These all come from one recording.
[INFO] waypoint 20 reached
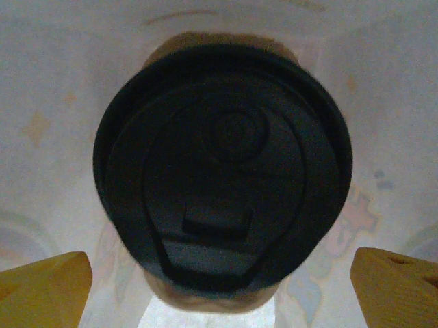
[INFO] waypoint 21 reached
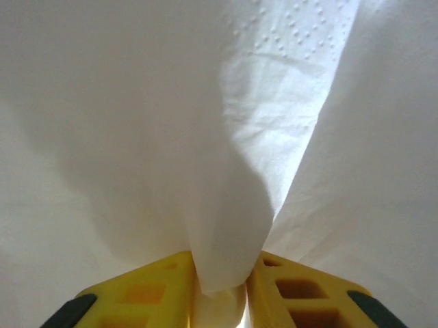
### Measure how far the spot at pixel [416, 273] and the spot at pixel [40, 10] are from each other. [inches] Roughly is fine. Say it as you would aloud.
six inches

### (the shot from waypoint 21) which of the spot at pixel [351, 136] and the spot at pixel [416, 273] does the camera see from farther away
the spot at pixel [416, 273]

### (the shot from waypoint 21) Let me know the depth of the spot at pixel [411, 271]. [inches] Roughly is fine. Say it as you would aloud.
four inches

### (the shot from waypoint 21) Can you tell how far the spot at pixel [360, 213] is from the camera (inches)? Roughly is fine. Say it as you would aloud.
four inches

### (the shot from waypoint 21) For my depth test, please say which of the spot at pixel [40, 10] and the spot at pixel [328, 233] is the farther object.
the spot at pixel [328, 233]

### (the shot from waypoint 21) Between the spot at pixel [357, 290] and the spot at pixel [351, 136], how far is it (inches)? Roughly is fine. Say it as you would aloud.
two inches

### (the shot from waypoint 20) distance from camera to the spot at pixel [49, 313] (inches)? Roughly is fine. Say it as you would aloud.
three inches

